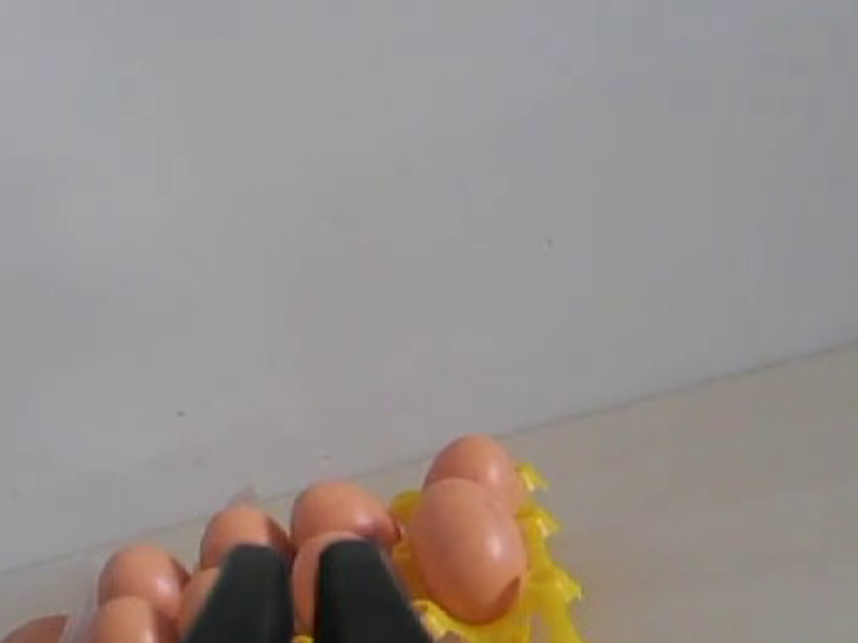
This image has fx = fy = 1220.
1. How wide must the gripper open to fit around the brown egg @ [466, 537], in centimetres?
I'd estimate 3.8 cm.
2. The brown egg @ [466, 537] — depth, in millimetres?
Around 439 mm.
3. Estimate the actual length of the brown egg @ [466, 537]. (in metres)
Around 0.056 m, longest side.
